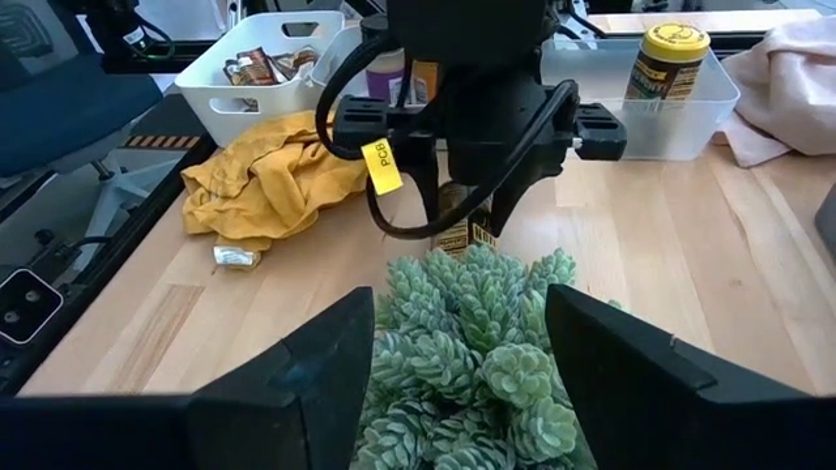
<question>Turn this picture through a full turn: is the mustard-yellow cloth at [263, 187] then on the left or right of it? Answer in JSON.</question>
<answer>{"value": "left"}</answer>
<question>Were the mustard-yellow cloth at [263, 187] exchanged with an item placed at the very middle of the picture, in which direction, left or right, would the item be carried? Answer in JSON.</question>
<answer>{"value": "left"}</answer>
